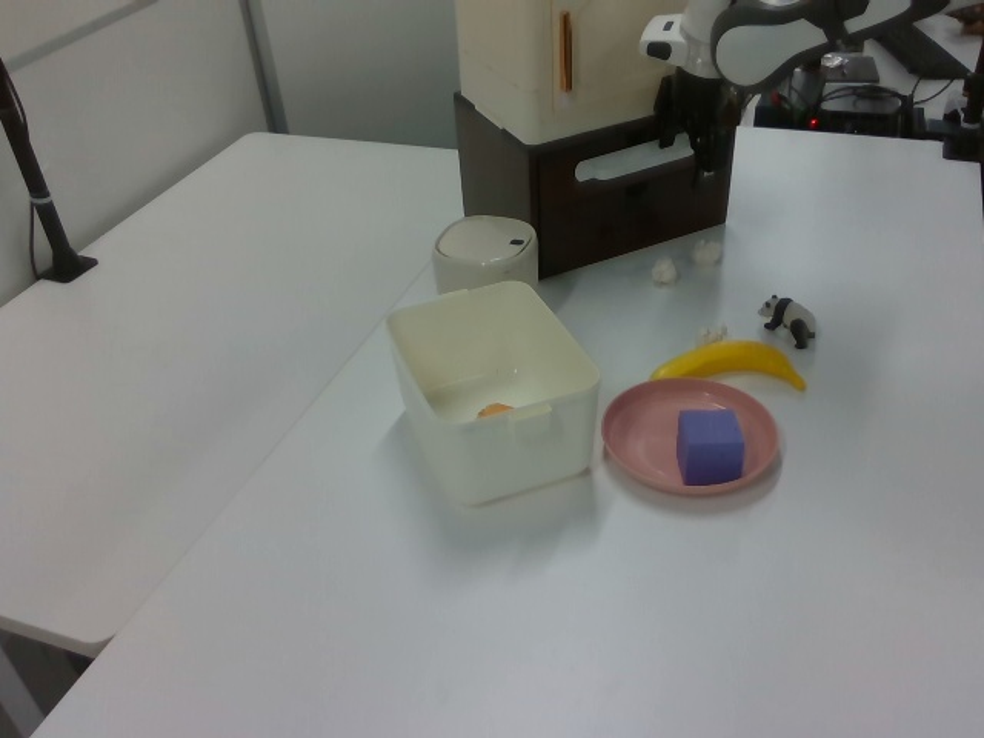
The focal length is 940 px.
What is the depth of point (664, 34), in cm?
116.7
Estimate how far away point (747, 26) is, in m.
0.999
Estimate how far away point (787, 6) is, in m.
0.978
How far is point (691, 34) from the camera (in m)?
1.141
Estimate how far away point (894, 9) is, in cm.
91.7
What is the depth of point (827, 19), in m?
0.952
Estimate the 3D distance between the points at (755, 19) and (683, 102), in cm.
22.2
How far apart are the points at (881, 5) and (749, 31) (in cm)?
13.4
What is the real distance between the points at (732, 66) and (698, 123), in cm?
21.0
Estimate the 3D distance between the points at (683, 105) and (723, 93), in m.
0.052
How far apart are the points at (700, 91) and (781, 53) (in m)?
0.201
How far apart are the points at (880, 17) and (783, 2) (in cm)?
11.3
